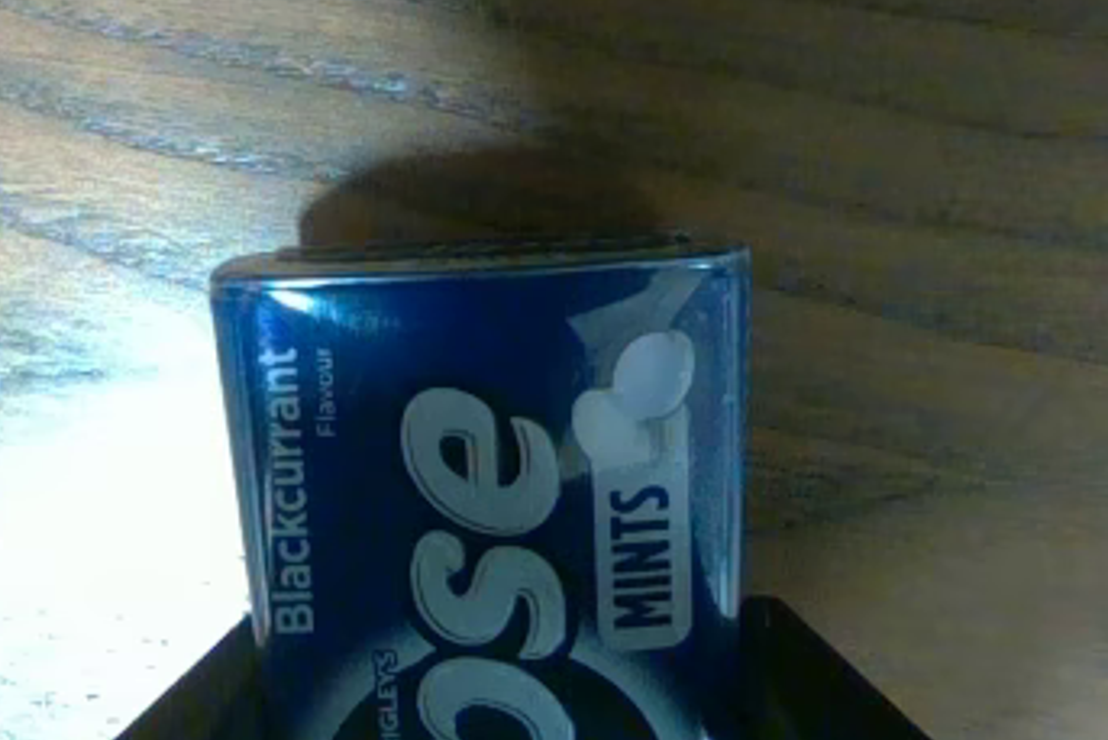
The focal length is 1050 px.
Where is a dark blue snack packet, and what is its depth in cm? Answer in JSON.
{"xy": [489, 389], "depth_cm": 7.3}
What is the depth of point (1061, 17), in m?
0.091
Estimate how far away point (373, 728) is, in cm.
7.6
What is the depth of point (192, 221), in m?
0.097
